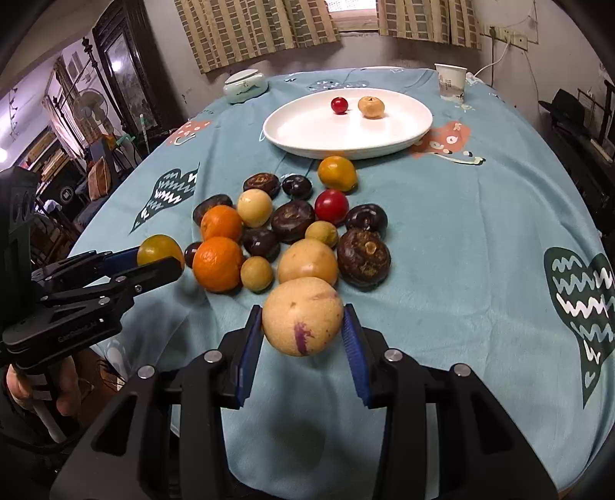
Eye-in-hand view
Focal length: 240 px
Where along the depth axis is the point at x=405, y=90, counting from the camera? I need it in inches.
16 inches
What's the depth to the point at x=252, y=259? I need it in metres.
0.18 metres
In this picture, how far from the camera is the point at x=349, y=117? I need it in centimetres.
34 centimetres
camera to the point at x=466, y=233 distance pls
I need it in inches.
7 inches
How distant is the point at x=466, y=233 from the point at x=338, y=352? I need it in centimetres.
15 centimetres
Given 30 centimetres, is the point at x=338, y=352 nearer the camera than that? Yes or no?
Yes
